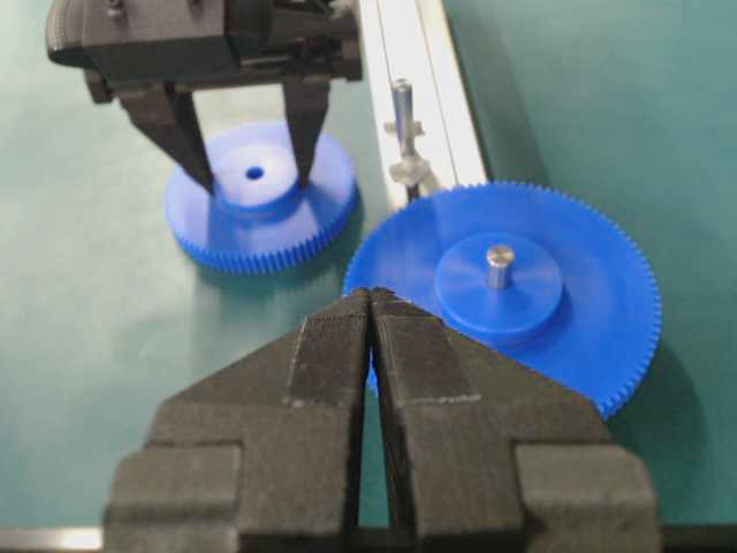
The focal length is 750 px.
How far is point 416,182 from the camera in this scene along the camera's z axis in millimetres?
451

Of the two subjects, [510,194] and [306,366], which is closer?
[306,366]

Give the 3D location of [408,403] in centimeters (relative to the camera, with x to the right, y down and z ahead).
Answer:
(0.6, 1.5, 9.4)

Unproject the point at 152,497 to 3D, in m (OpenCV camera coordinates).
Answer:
(-0.022, 0.022, 0.078)

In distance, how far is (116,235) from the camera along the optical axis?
48.8cm

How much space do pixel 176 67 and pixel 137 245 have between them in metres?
0.176

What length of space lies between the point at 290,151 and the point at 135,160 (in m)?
0.123

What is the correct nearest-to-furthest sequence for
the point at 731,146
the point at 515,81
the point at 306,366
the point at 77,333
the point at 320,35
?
the point at 306,366
the point at 320,35
the point at 77,333
the point at 731,146
the point at 515,81

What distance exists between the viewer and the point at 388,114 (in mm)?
505

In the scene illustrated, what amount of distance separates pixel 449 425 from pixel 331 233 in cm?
37.5

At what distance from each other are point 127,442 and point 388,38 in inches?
13.31

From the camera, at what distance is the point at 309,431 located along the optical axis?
88 millimetres

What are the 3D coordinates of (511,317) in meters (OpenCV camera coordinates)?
(0.069, 0.014, 0.348)

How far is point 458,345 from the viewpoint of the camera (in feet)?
0.386

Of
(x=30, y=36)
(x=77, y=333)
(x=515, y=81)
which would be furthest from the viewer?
(x=30, y=36)

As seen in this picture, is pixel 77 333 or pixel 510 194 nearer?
pixel 510 194

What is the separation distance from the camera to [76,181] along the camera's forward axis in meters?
0.523

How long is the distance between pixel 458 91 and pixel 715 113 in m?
0.173

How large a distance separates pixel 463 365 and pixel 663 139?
0.440 meters

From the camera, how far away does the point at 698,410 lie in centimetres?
37.8

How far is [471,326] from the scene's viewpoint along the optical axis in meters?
0.348

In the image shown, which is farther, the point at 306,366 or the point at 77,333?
the point at 77,333

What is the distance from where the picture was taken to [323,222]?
0.453 meters
